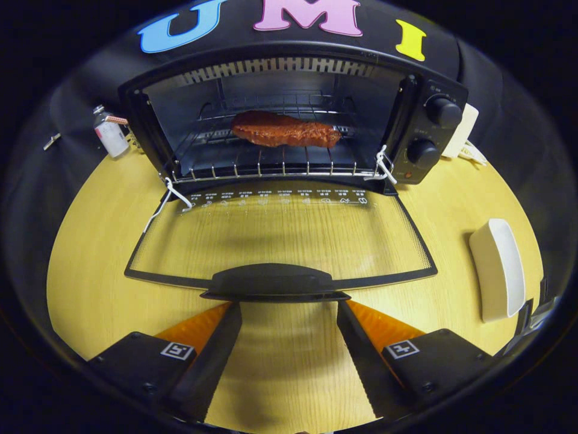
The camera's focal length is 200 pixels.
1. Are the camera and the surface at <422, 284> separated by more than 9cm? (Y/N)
Y
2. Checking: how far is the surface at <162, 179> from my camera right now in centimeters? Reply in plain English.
The estimated depth of the surface at <162, 179> from the camera is 20.3cm.
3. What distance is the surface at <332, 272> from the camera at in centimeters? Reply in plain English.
From the lens, the surface at <332, 272> is about 17.3cm away.
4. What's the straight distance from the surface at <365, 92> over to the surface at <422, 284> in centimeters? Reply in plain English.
The estimated distance from the surface at <422, 284> to the surface at <365, 92> is 26.2cm.
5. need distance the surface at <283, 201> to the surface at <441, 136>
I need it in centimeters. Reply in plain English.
distance from the surface at <283, 201> to the surface at <441, 136> is roughly 20.7cm
